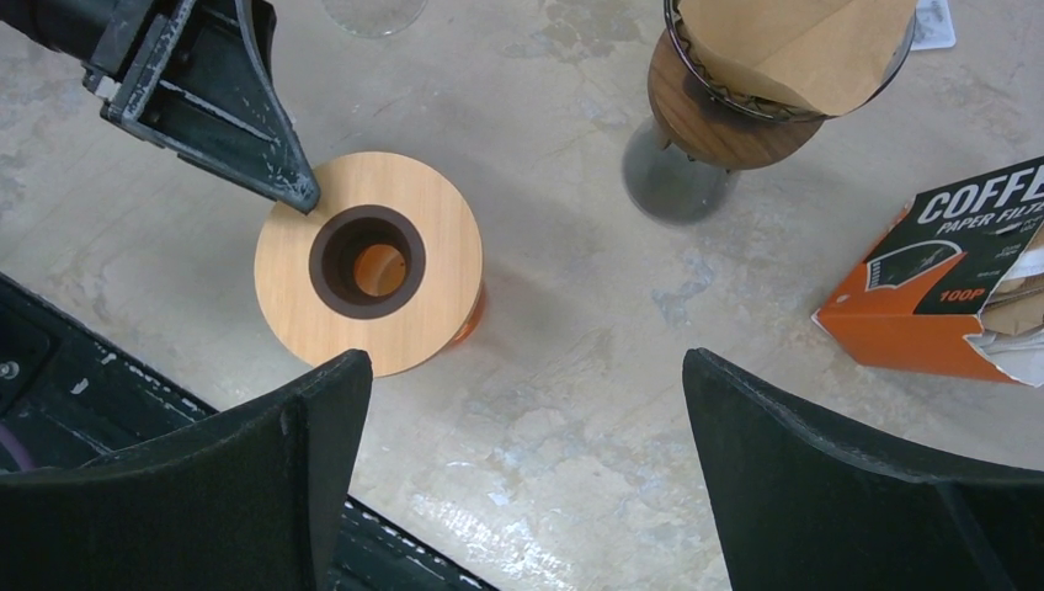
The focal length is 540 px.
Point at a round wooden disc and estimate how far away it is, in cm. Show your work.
Pixel: (371, 177)
Edges: (259, 243), (481, 281)
Size in pixels = sqrt((481 - 259)^2 + (281 - 243)^2) = 225 px
Actual size: about 11.9 cm
Distance = focal length * actual size / size in pixels = 540 * 11.9 / 225 = 28.6 cm
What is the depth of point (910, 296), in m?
0.327
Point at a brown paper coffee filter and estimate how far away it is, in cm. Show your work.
Pixel: (795, 52)
Edges: (697, 57), (891, 57)
Size in pixels = 891 - 697 = 194 px
Actual size: about 7.4 cm
Distance = focal length * actual size / size in pixels = 540 * 7.4 / 194 = 20.6 cm
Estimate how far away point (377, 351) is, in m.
0.271
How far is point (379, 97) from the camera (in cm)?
44.1
